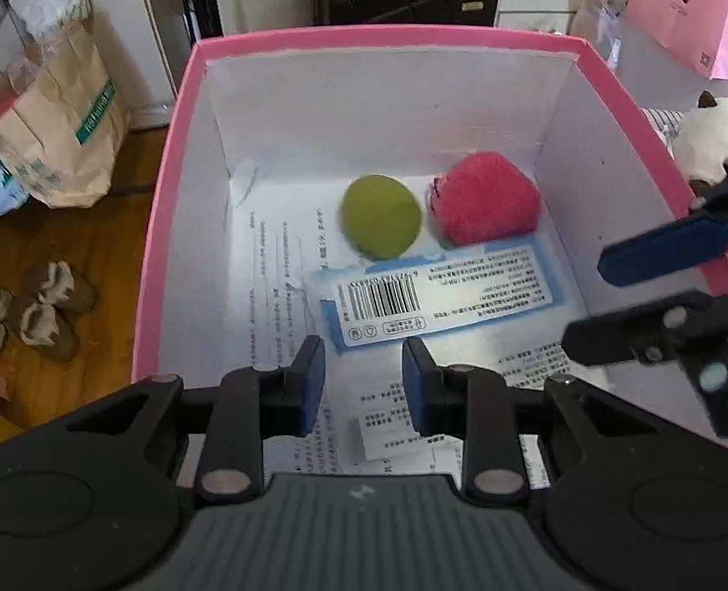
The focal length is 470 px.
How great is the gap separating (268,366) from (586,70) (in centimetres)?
22.4

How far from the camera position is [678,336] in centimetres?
9.8

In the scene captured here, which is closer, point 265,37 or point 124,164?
point 265,37

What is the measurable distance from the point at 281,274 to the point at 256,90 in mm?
99

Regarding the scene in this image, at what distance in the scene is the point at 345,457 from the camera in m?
0.201

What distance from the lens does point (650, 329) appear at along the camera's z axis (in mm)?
111

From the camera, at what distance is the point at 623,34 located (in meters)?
0.937

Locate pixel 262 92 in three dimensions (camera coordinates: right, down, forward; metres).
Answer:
(-0.051, -0.101, 0.215)

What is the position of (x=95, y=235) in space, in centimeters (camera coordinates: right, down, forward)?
(-67.5, -13.4, 102.7)

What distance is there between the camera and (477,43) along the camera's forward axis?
0.203 m

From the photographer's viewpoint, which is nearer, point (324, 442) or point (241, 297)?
point (324, 442)

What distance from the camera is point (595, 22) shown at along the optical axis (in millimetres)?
973

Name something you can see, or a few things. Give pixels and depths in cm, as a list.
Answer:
- pink box [157,228]: 13.9 cm
- green ball [382,224]: 23.7 cm
- fuzzy pink toy [486,206]: 24.2 cm

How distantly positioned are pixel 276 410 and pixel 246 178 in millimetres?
186

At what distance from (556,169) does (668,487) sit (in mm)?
238

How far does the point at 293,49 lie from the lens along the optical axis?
19.7 cm

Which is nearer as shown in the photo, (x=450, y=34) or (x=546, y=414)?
(x=546, y=414)

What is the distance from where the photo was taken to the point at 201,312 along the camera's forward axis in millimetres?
184
